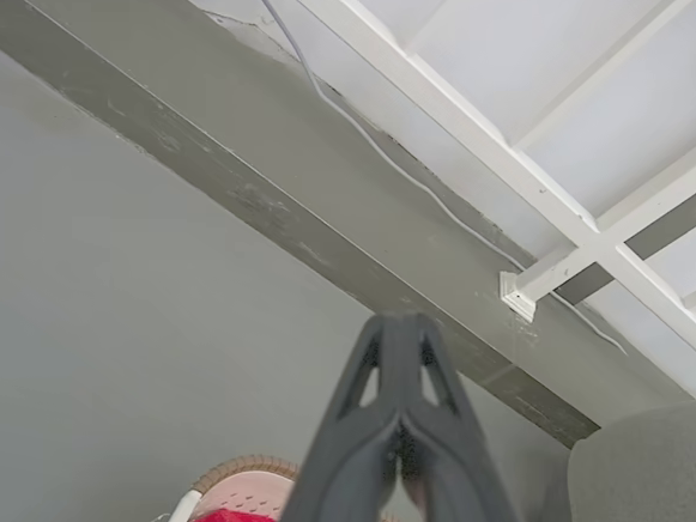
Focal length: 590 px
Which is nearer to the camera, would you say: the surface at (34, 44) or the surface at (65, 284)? the surface at (65, 284)
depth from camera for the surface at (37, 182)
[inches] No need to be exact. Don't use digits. twenty-four inches
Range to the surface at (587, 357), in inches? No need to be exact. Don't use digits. thirty-nine inches
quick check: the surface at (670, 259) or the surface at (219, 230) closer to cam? the surface at (219, 230)
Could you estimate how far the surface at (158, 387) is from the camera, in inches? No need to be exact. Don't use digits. twenty-two inches
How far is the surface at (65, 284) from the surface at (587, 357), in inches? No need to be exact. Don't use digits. thirty-two inches
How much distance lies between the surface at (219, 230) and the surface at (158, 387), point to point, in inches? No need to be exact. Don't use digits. nine inches
